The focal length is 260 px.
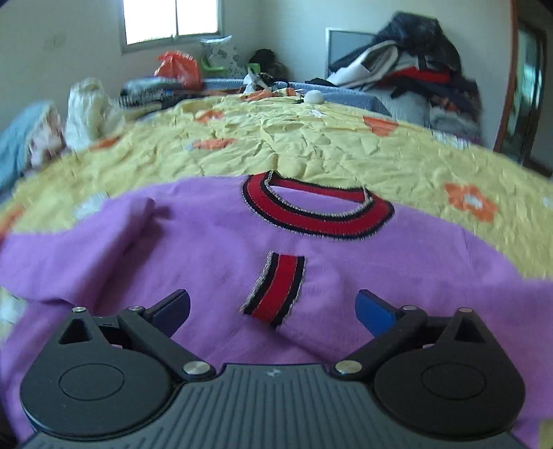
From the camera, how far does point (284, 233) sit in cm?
24.9

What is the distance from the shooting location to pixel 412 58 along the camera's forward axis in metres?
1.33

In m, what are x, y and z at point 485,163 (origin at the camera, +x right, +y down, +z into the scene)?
(0.462, -0.150, 0.412)

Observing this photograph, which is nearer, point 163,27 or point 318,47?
point 163,27

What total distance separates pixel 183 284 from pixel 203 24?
276.5 centimetres

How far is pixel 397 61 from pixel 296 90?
115.1 centimetres

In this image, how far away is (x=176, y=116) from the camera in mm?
590

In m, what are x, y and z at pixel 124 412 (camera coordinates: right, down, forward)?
(-0.031, 0.037, 0.036)

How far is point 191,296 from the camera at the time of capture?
7.73 inches

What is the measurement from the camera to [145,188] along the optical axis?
1.061ft

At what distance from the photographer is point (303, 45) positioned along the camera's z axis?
2.26 meters

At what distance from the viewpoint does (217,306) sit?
0.620ft

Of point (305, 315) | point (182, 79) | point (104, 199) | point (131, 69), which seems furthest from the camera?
point (131, 69)

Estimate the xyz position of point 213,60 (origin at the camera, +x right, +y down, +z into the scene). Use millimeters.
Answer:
(-580, -1622, 2009)

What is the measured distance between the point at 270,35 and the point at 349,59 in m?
1.28

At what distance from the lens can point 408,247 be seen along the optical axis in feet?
0.73

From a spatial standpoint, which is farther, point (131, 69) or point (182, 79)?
point (131, 69)

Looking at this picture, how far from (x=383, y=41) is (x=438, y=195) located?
1.82 metres

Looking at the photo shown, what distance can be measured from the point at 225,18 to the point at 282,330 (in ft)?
9.86

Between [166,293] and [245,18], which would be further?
[245,18]

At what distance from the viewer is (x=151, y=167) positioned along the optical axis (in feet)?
1.25

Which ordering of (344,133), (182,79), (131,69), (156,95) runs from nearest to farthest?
(344,133)
(156,95)
(182,79)
(131,69)

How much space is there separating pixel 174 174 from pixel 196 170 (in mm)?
35
